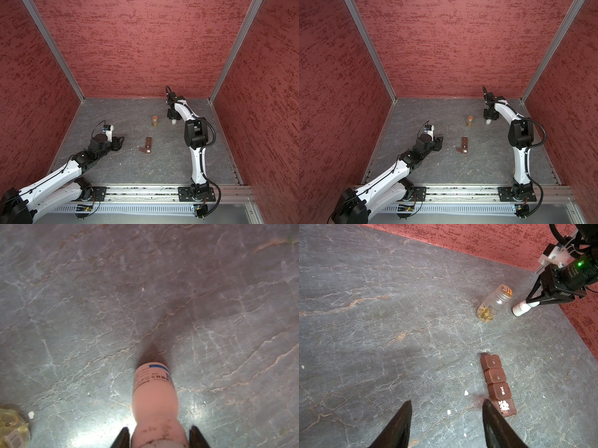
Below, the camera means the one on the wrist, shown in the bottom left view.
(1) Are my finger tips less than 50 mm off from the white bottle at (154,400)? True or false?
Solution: true
